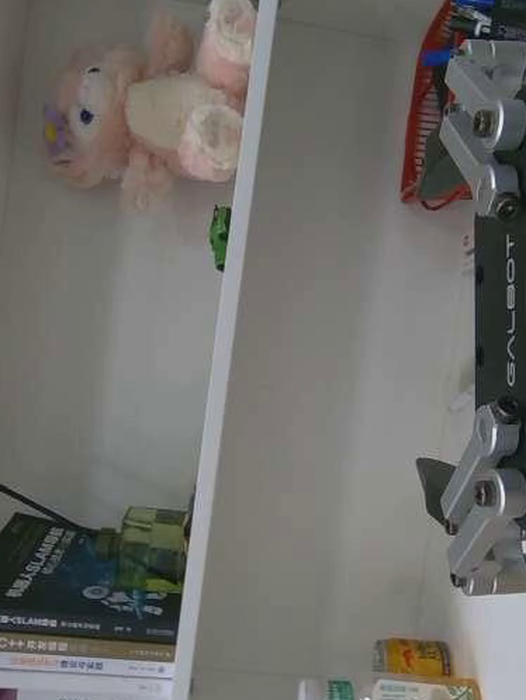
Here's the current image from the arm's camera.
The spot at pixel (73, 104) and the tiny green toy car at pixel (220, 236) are 0.272 metres apart.
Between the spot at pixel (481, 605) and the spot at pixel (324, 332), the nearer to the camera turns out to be the spot at pixel (481, 605).
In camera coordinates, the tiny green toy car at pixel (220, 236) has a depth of 0.623 metres.
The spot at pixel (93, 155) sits 0.728 metres from the camera.
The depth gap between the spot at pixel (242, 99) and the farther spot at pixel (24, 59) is 0.114 metres.
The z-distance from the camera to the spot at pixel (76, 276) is 0.803 metres.
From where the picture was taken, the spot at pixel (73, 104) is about 0.704 metres away.
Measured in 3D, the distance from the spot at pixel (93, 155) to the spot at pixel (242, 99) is 0.206 metres.
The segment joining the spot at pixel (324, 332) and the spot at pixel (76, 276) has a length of 0.363 metres.
